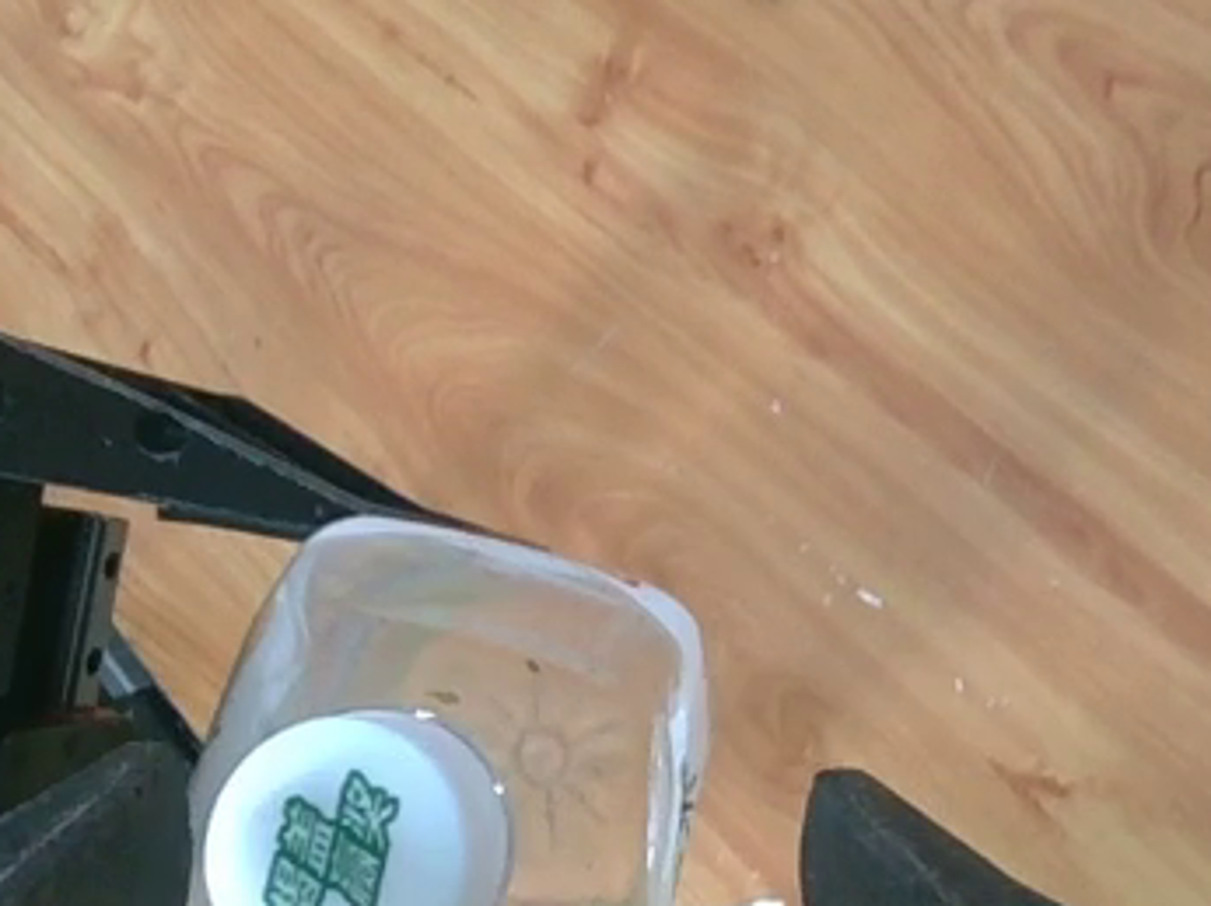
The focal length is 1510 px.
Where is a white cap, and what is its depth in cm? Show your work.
Position in the image: (362, 820)
Edge pixels: (210, 905), (500, 789)
Apparent span = sqrt((500 - 210)^2 + (905 - 789)^2) = 312 px
Actual span ≈ 3.2 cm
Depth = focal length * actual span / apparent span = 1510 * 3.2 / 312 = 15.5 cm
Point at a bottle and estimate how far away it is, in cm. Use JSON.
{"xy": [456, 757], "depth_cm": 16.1}
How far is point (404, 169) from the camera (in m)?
0.57
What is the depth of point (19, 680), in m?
0.28
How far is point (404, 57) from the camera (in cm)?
57.7
